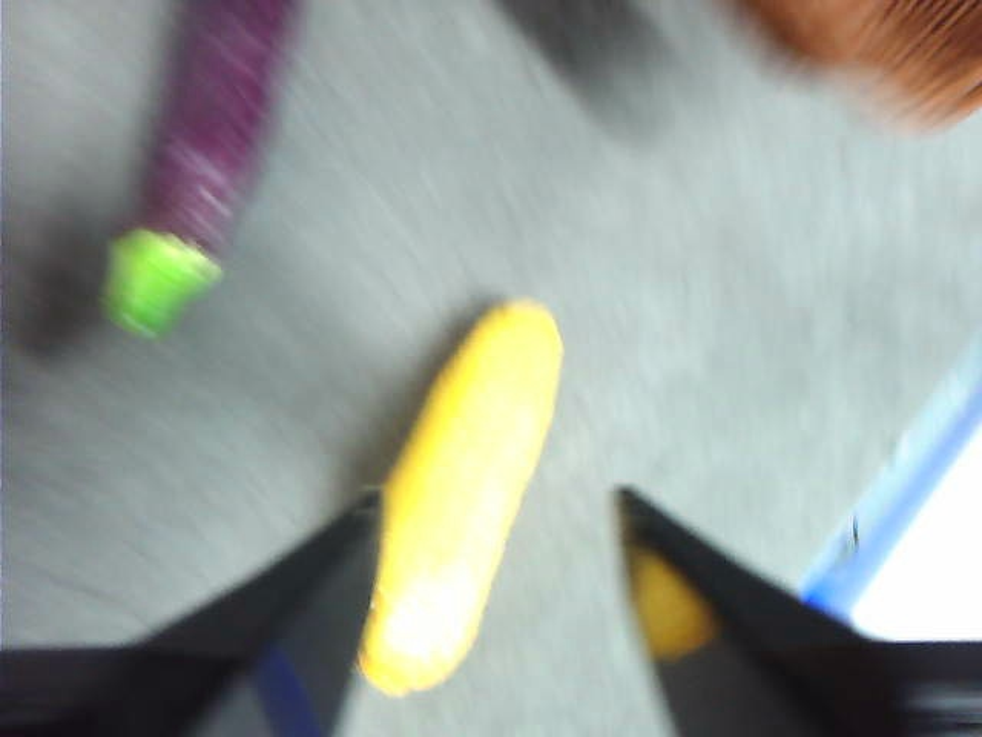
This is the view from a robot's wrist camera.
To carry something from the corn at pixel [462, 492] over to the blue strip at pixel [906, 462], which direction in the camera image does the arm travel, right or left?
Right
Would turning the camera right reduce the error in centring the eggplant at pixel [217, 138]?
No
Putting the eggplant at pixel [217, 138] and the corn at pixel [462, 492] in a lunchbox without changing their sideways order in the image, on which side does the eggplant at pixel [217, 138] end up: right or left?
Left
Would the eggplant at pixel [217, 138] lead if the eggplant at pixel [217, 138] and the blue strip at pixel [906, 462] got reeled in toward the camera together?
Yes
